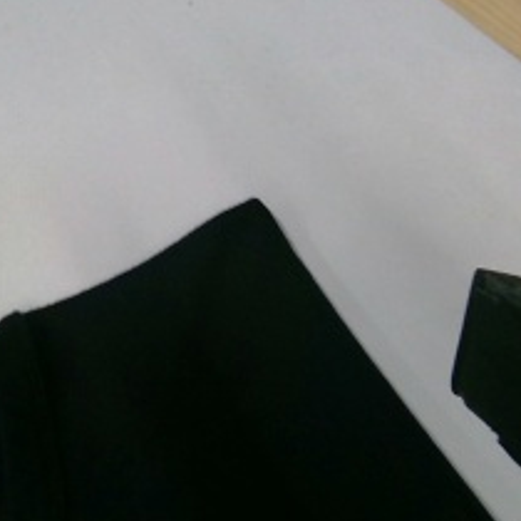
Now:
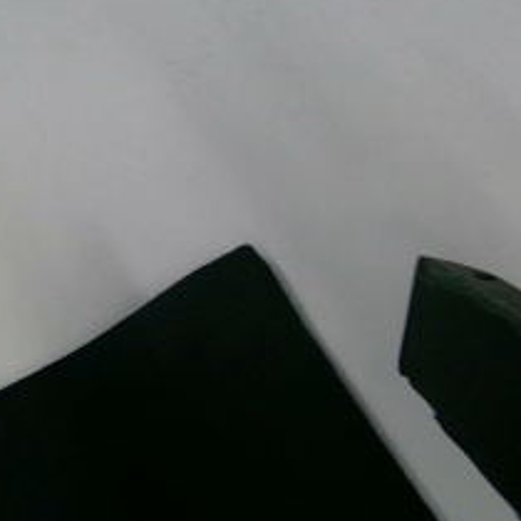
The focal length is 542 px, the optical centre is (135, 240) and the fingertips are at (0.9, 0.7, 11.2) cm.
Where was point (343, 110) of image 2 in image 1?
[325, 117]
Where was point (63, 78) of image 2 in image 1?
[124, 91]
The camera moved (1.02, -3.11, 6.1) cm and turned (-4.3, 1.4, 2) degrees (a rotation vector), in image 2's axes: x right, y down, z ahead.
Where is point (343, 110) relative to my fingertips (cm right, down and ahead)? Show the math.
Match in image 1: (325, 117)
Lens distortion: small
Corrected for the turn = (325, 117) rotated by (4.3, -1.4, -2) degrees = (309, 68)
Disparity in y = 68 − 110 = -42 px
Pixels from centre = 68 − 240 = -172 px
Depth = (focal length × move down − pixels from centre × move ahead) / disparity = (542 × (-3.11) − (-172) × 6.1) / (-42) = (-1685.62 − (-1049.2)) / (-42) = -636.42 / (-42) = 15.2 cm
Right of the camera = (x − centre x) × depth / focal length = (343 − 135) × 15.2 / 542 = 5.8 cm
Down from the camera = (y − centre y) × depth / focal length = (110 − 240) × 15.2 / 542 = -3.6 cm
From the fingertips = (right, down, depth) − fingertips = (5.8, -3.6, 15.2) − (0.9, 0.7, 11.2) = (4.9, -4.3, 4.0) cm
Between the fingers? no
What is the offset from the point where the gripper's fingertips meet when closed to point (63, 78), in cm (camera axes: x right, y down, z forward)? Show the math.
Match in image 1: (124, 91)
Lens distortion: small
Corrected for the turn = (124, 91) rotated by (4.3, -1.4, -2) degrees = (104, 47)
Disparity in x = 104 − 63 = 41 px
Pixels from centre = 104 − 135 = -31 px
Depth = (focal length × move right − pixels from centre × move ahead) / disparity = (542 × 1.02 − (-31) × 6.1) / 41 = (552.84 − (-189.1)) / 41 = 741.94 / 41 = 18.1 cm
Right of the camera = (x − centre x) × depth / focal length = (63 − 135) × 18.1 / 542 = -2.4 cm
Down from the camera = (y − centre y) × depth / focal length = (78 − 240) × 18.1 / 542 = -5.4 cm
From the fingertips = (right, down, depth) − fingertips = (-2.4, -5.4, 18.1) − (0.9, 0.7, 11.2) = (-3.3, -6.1, 6.9) cm
Between the fingers? no
